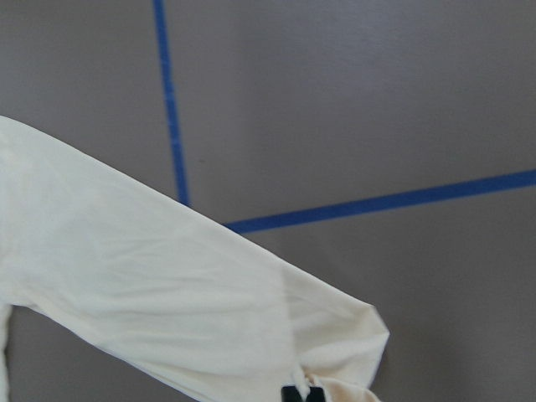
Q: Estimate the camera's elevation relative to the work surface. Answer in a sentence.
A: It's 28.2cm up.
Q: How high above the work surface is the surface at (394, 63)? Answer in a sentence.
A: Its height is 0.0cm.
